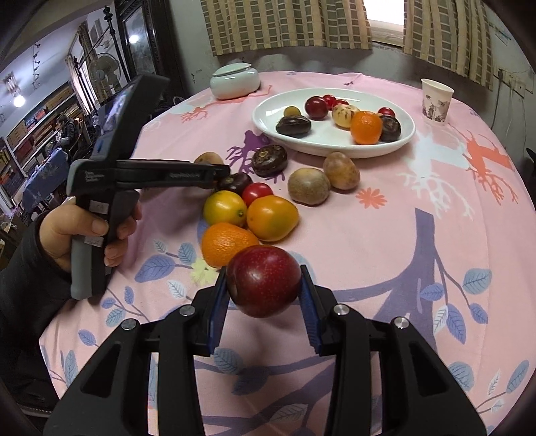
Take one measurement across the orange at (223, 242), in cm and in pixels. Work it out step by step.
Actual size: about 3.7 cm
Endpoints: (203, 255), (244, 229)
Size in the image = sqrt((244 - 203)^2 + (255 - 229)^2) = 49 px
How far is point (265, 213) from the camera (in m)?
0.161
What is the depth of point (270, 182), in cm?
22.6
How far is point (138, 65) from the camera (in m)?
1.078
